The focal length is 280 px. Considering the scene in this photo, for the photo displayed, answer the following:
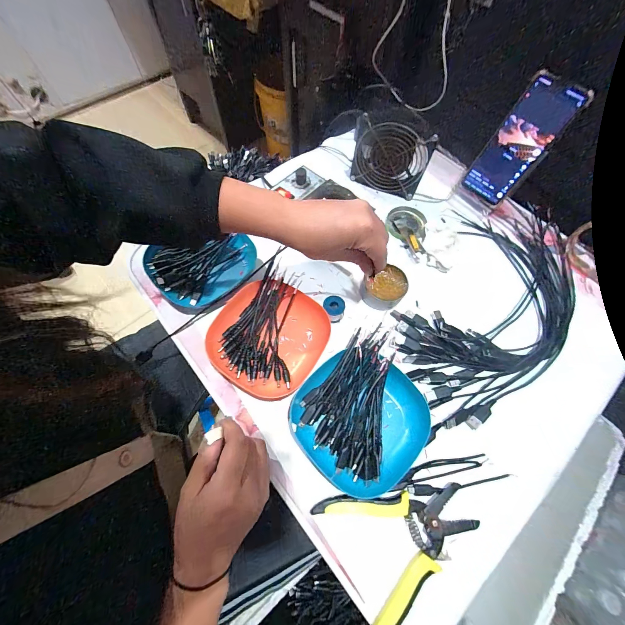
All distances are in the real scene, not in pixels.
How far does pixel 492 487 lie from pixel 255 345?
1.036 ft

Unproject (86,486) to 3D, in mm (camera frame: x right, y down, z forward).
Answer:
(-157, 121, 196)

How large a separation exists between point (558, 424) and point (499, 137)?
16.52 inches

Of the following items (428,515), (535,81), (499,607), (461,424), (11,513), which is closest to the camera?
(11,513)

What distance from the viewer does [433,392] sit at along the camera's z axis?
35.1 cm

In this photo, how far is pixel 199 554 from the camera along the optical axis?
234 mm

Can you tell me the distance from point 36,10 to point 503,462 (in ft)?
7.205

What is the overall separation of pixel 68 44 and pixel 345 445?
6.893 ft

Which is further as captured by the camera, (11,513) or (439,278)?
(439,278)

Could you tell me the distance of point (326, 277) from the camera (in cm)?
42.2

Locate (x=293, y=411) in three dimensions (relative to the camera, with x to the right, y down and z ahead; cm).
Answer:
(-2.2, 11.6, 33.2)

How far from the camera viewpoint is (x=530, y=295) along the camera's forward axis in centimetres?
41.3

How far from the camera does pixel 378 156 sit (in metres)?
0.458

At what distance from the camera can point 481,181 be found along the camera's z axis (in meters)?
0.468

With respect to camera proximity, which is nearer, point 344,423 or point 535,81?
point 344,423

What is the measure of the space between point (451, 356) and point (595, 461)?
0.525 m

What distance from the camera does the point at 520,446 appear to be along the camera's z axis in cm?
33.3

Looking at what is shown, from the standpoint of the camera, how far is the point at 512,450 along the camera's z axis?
0.331 metres

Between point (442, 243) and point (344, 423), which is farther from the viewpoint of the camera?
point (442, 243)

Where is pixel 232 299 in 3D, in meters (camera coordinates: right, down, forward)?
(-0.107, -0.018, 0.375)

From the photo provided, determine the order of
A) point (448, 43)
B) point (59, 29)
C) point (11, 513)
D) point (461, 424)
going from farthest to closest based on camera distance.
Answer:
point (59, 29) → point (448, 43) → point (461, 424) → point (11, 513)

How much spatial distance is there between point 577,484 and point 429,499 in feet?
1.708

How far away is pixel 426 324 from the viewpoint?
15.27 inches
